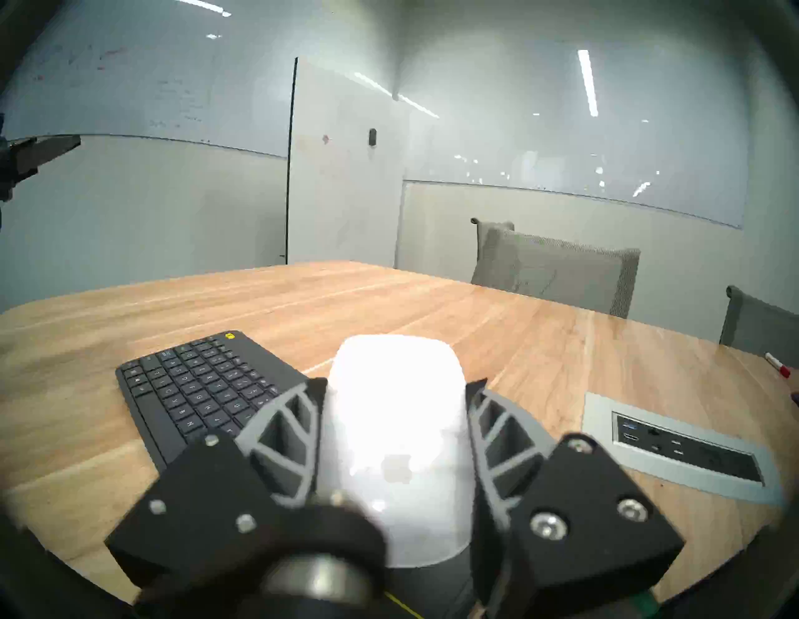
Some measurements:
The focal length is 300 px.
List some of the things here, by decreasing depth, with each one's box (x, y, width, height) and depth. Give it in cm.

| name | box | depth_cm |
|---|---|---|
| whiteboard | [287, 58, 123, 209] | 214.4 |
| whiteboard | [399, 0, 350, 227] | 175.7 |
| gray mesh chair | [472, 228, 168, 90] | 79.5 |
| black keyboard | [116, 331, 191, 141] | 23.0 |

